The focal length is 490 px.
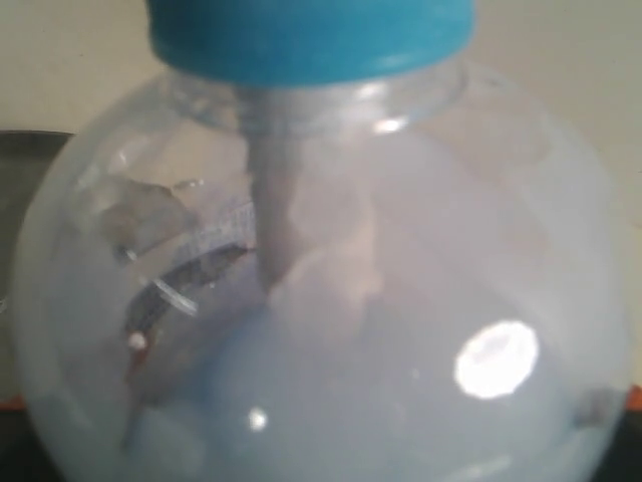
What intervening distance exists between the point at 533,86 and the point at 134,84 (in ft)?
1.093

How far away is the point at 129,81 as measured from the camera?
404 mm

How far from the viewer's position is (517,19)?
411mm

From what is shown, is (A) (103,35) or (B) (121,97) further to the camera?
(A) (103,35)

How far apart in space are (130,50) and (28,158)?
0.173 metres

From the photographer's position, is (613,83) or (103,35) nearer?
(613,83)

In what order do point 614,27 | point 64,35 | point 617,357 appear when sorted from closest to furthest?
point 617,357 < point 614,27 < point 64,35

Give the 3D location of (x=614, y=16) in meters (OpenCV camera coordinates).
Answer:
(0.221, -0.154, 0.373)

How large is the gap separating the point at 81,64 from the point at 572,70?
1.303 feet

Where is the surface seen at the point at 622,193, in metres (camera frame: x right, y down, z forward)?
(0.256, -0.024, 0.422)

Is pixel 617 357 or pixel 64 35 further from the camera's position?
pixel 64 35

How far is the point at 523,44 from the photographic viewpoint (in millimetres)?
417

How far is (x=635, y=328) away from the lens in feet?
1.108

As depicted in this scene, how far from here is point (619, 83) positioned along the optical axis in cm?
38.9

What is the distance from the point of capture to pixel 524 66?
16.69 inches

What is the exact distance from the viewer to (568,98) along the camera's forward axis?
0.415 m

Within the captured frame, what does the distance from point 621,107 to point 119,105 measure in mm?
398

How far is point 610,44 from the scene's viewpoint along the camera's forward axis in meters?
0.382

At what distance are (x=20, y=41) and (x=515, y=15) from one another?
405 mm

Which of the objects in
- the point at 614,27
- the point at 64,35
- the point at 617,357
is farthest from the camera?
the point at 64,35

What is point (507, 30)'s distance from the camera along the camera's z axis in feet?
1.377

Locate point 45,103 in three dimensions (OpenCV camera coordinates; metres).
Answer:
(-0.196, -0.085, 0.358)

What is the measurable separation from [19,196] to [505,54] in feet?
1.261
